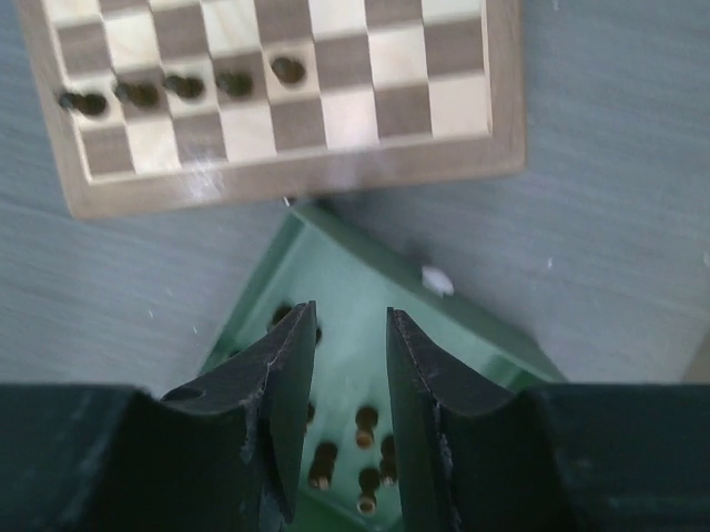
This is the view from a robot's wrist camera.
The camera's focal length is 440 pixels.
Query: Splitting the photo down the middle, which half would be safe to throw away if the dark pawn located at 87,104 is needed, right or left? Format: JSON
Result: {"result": "right"}
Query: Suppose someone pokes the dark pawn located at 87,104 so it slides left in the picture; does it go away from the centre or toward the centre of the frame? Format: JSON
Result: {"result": "away from the centre"}
